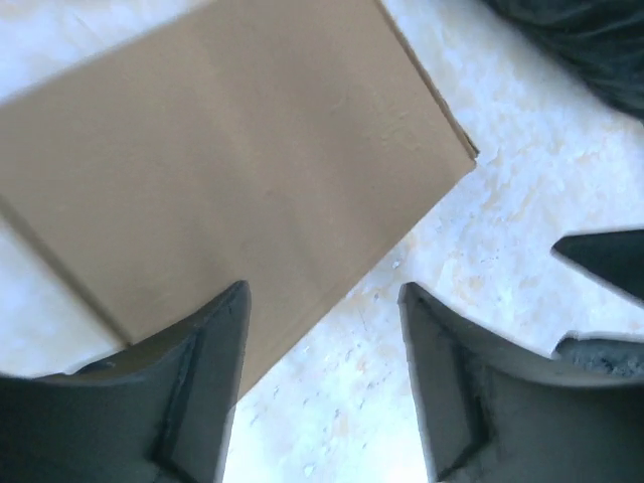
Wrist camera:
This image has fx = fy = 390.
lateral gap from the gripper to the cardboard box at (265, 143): left by 3.8 cm
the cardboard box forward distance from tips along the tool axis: 10.9 cm
